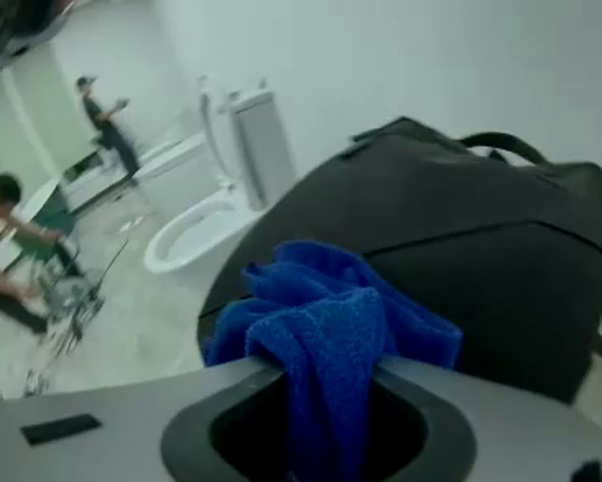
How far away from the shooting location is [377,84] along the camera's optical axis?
0.656 m

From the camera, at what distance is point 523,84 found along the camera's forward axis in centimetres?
33.1

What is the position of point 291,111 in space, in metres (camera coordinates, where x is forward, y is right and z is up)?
(1.096, -0.051, 0.619)

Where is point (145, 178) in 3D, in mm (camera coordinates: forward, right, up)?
(1343, -934, 362)

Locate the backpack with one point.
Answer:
(467,239)

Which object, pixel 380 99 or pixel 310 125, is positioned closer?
pixel 380 99

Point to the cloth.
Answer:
[324, 329]

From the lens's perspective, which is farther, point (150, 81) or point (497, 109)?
point (150, 81)

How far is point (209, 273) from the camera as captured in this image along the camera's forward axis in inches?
29.72

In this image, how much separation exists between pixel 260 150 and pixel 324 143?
0.448 m

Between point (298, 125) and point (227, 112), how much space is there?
0.601 metres

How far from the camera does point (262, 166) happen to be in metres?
0.708

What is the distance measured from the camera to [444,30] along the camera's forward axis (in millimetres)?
401

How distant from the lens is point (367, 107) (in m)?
0.742

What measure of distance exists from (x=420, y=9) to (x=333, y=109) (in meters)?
0.494

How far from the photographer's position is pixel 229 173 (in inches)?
33.52

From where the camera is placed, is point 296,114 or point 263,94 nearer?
point 263,94

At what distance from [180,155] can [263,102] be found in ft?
3.100

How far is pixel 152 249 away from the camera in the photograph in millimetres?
821
